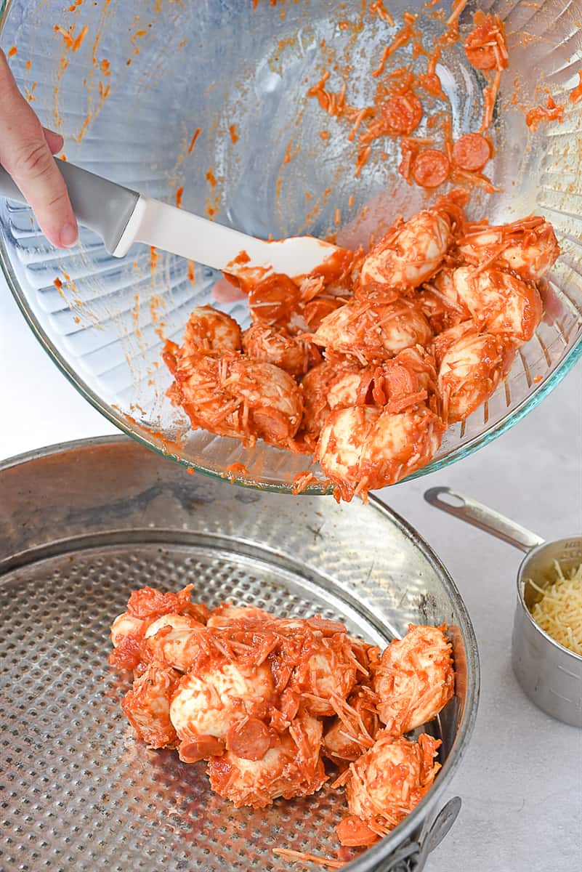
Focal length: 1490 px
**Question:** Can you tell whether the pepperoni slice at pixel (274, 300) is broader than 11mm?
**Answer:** Yes.

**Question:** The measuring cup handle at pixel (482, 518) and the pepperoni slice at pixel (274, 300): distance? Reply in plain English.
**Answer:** About 166mm, straight-line.

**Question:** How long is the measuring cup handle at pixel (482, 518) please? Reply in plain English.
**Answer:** 68mm, roughly.

